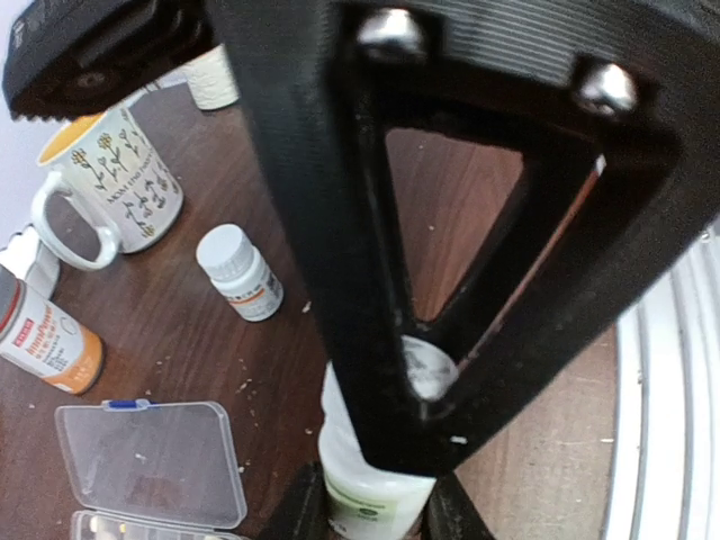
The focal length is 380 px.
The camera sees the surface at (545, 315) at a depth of 4.5 cm.
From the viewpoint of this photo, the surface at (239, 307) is 21.6 cm away.
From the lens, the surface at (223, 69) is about 38.2 cm away.
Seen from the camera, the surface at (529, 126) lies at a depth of 7.3 cm.
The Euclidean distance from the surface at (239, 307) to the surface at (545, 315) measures 19.9 cm.
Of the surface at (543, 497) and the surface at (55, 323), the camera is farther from the surface at (55, 323).
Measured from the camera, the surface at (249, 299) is 21.0 cm away.
